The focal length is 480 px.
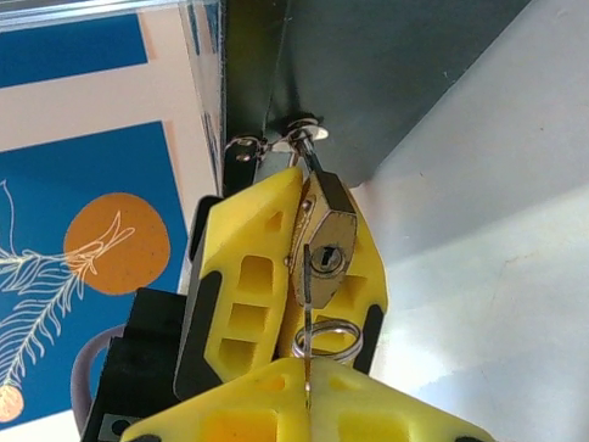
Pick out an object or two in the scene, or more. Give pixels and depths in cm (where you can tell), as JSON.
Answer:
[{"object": "keyhole", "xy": [329, 259], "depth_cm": 12.1}, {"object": "key", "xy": [307, 314]}]

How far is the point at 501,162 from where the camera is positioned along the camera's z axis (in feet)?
0.534

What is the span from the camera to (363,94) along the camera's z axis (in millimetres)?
163

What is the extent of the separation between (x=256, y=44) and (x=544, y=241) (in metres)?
0.109

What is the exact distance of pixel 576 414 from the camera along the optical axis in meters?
0.157

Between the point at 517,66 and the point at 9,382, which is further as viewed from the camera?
the point at 9,382

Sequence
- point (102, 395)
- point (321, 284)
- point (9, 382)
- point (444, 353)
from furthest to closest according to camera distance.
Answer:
1. point (9, 382)
2. point (444, 353)
3. point (102, 395)
4. point (321, 284)

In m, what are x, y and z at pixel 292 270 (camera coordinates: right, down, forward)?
(0.000, 0.013, 0.130)

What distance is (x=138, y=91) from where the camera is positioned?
31.80 inches

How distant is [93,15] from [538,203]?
862mm

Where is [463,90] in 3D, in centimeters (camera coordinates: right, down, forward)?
(6.2, -4.8, 17.5)

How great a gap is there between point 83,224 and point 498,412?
2.282ft

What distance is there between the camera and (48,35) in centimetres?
80.0

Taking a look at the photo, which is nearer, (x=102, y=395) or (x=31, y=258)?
(x=102, y=395)

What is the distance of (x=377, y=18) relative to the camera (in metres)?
0.120

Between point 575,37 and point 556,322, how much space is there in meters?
0.089

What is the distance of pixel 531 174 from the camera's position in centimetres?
15.0

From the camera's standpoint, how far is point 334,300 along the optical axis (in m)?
0.141
